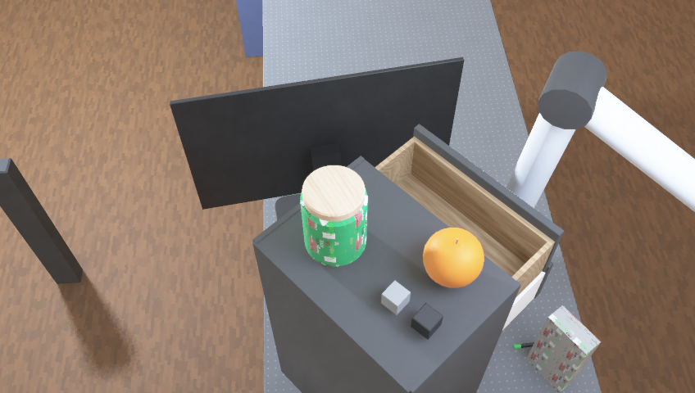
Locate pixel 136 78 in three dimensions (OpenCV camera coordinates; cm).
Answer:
(-88.0, -49.4, 295.1)

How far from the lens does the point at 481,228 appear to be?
3.717 ft

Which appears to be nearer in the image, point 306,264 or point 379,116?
point 306,264

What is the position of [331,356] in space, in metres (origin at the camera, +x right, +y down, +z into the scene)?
(-0.023, 0.234, 1.034)

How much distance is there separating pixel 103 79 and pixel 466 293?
2408 millimetres

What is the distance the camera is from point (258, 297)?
2.365m

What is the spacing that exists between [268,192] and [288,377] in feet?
1.211

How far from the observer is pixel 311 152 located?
134.0 centimetres

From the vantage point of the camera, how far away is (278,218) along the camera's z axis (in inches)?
62.15

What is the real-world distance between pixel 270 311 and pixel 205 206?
370 mm

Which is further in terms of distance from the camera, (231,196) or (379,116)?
(231,196)

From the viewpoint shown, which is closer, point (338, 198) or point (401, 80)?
point (338, 198)

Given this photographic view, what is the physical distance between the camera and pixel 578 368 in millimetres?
1270

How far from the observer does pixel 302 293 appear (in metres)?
0.950

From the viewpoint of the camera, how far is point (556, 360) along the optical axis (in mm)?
1297

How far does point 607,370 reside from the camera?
7.258 feet

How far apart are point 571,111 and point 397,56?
936mm
